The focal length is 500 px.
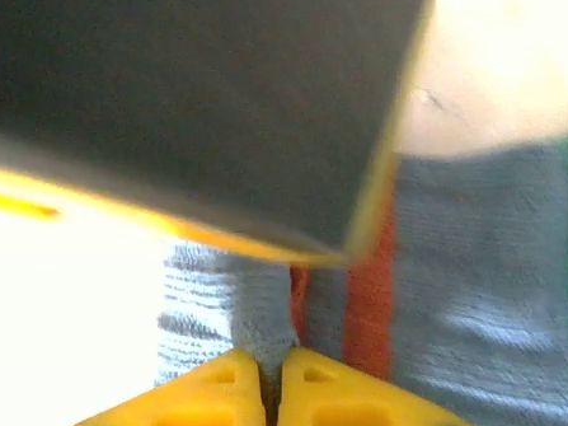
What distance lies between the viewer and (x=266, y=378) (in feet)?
0.265

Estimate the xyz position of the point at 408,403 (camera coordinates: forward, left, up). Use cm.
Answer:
(7.2, -1.7, -2.7)

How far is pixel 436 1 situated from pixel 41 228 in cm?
12.1

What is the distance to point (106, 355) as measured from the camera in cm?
12.8

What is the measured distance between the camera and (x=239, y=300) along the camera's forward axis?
0.086m

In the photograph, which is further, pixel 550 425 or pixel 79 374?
pixel 79 374

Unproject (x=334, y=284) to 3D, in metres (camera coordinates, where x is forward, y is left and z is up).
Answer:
(0.114, -0.011, -0.016)

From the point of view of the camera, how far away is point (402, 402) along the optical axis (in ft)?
0.238

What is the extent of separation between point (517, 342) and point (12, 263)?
130mm

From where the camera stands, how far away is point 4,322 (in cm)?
13.7

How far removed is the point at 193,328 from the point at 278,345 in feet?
0.049

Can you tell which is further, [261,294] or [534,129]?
[534,129]

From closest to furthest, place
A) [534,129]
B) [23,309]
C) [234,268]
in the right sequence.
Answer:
1. [234,268]
2. [534,129]
3. [23,309]

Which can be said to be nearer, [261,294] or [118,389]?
[261,294]

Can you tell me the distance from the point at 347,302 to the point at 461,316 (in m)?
0.024

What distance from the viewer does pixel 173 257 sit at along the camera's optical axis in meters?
0.087

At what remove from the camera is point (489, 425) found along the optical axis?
10.2 cm

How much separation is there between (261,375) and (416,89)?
0.076 metres

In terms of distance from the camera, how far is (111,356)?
0.127 m

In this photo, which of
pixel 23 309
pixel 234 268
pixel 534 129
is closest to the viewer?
pixel 234 268

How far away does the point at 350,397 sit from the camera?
0.074 m

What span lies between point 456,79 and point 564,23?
0.026 metres

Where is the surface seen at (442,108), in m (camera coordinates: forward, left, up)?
(0.117, -0.037, 0.024)
